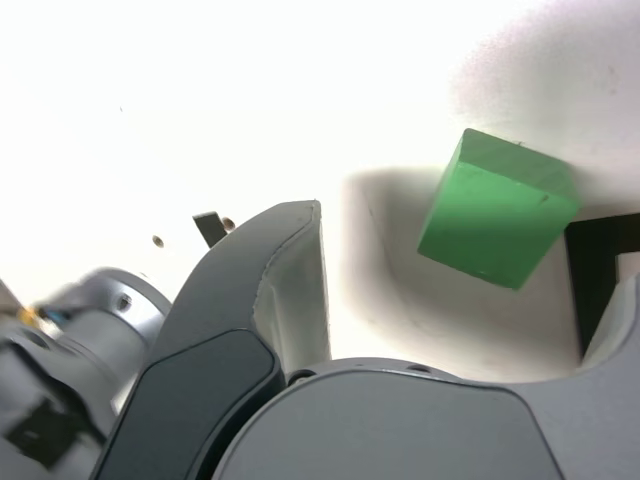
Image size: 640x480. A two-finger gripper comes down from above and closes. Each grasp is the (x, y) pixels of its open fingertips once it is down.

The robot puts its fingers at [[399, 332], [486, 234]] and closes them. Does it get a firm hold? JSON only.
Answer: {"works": false, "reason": "finger_hits_object"}

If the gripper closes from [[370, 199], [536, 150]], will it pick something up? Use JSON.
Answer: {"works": false, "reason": "finger_hits_object"}

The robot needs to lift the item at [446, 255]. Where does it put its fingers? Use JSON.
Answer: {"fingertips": [[452, 277], [570, 93]]}

